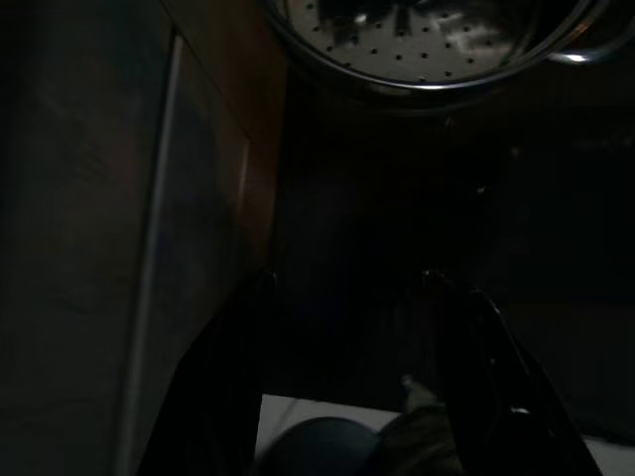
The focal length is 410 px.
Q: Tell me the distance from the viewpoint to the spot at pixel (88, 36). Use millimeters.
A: I'd say 246mm.
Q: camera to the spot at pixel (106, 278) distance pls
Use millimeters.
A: The camera is 278mm from the spot at pixel (106, 278).
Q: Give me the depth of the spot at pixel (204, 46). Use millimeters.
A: It's roughly 413mm from the lens.
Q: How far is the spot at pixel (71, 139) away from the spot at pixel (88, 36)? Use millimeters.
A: 66mm or so.
